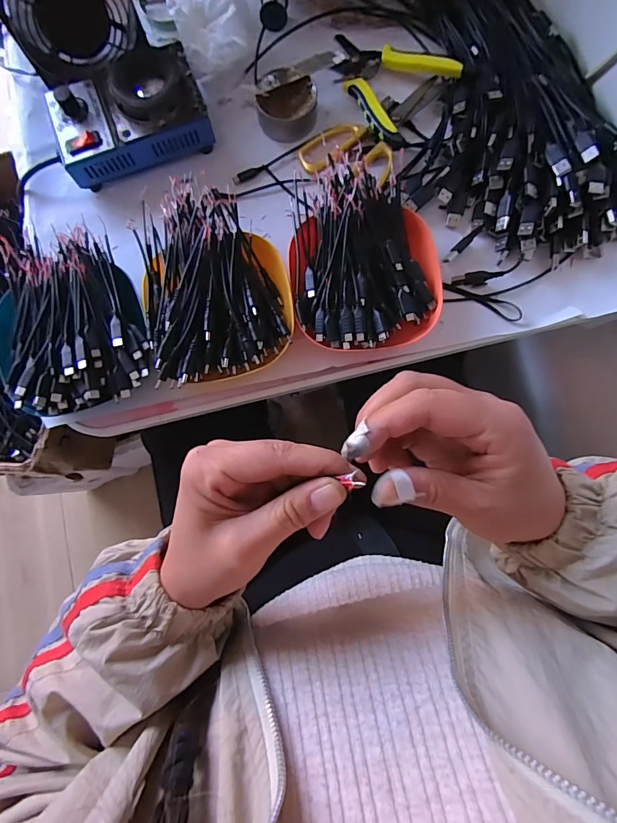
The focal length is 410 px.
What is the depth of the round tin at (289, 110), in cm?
42.7
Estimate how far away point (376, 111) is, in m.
0.423
